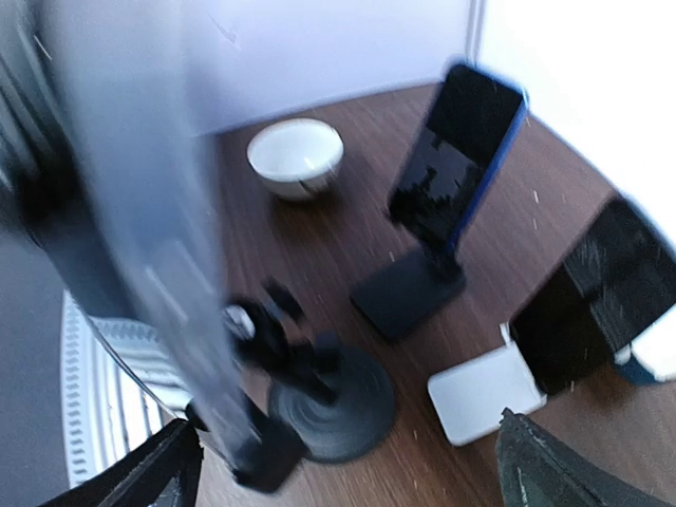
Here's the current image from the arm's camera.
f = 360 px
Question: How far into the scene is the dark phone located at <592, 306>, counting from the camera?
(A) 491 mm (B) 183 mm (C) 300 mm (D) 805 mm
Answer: (B) 183 mm

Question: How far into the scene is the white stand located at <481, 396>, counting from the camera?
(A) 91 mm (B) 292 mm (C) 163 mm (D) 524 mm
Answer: (B) 292 mm

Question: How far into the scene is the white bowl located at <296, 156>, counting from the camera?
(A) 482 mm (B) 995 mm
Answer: (A) 482 mm

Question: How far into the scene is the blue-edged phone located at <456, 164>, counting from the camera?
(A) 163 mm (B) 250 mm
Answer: (B) 250 mm

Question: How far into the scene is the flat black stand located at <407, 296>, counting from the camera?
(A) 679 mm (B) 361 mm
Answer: (B) 361 mm

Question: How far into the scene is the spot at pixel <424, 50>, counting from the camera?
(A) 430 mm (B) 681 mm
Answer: (B) 681 mm

